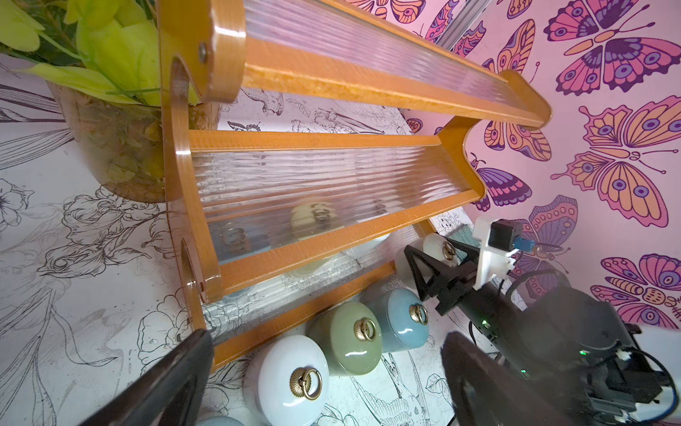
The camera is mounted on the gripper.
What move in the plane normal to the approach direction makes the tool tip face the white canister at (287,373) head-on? Correction is 4.0 centimeters to the left and 14.7 centimeters down.
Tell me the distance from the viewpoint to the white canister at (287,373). 22.9 centimeters.
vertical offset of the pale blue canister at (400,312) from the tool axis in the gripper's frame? The up/down move of the end effector in its own frame that lines it up with the pale blue canister at (400,312) is 17.7 centimeters down.
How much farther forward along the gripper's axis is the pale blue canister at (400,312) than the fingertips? 16.7 centimeters more.
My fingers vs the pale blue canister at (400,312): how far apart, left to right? 9.8 centimeters to the right or so.
